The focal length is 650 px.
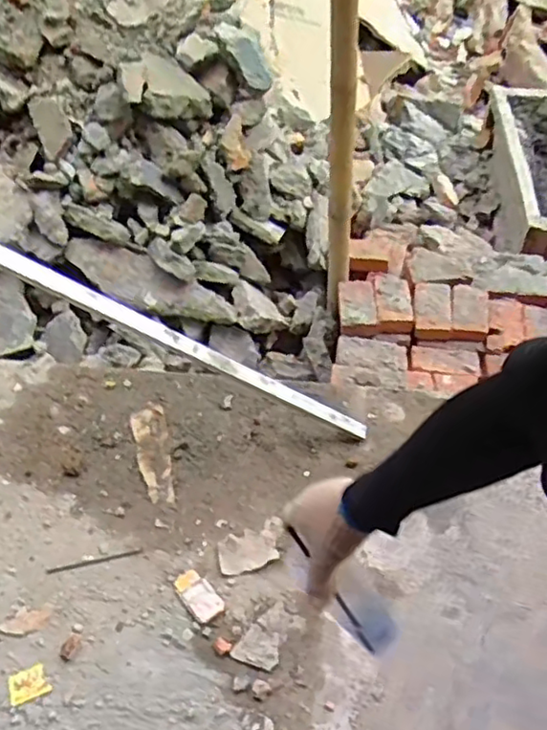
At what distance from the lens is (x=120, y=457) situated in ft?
5.333

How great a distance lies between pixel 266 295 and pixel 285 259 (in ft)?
0.468

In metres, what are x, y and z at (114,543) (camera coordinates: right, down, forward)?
(-0.365, 0.410, 1.475)

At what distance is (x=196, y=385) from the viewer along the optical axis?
70.55 inches

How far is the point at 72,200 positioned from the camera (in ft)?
6.312

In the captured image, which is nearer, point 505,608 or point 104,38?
point 505,608

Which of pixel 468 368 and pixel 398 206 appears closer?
pixel 468 368

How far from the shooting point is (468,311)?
1994 millimetres

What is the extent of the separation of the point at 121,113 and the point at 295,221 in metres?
0.628

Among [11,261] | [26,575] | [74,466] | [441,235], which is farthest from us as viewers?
[441,235]

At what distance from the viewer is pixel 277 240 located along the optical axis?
215.3 centimetres

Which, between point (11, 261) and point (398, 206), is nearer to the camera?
point (11, 261)

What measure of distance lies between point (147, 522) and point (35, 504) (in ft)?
0.912

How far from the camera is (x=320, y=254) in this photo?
2.179 meters

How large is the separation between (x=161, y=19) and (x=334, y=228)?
2.617 ft

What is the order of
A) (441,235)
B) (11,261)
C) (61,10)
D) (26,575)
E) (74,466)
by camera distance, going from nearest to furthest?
(11,261)
(26,575)
(74,466)
(61,10)
(441,235)

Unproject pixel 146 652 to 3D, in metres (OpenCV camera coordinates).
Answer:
(-0.261, 0.591, 1.320)

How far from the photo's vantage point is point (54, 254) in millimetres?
1951

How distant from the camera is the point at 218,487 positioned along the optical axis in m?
1.580

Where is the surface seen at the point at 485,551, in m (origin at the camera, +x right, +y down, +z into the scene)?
(0.471, 0.415, 1.445)

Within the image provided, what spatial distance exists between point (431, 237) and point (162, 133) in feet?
3.572

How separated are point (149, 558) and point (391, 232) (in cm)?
154.0

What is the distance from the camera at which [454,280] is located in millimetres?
2073
